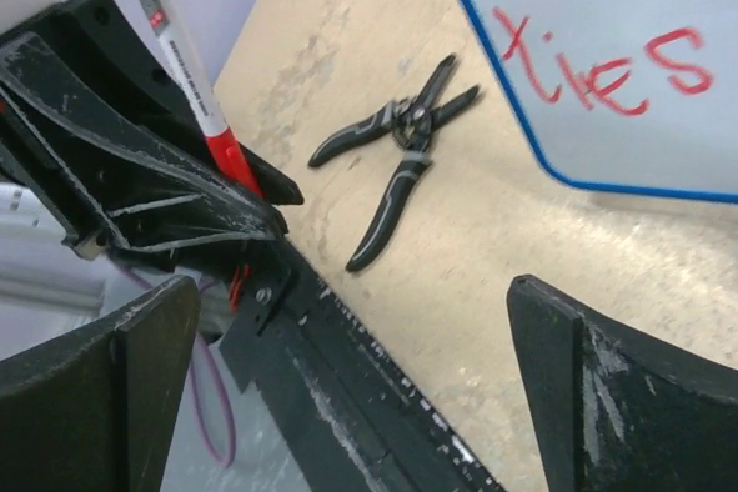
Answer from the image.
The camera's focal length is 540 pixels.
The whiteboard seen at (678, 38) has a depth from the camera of 18.6 cm.
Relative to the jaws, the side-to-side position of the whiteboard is 11.3 cm right.
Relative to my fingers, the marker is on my left.
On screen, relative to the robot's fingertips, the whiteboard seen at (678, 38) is higher.
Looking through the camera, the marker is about 18.1 cm away.
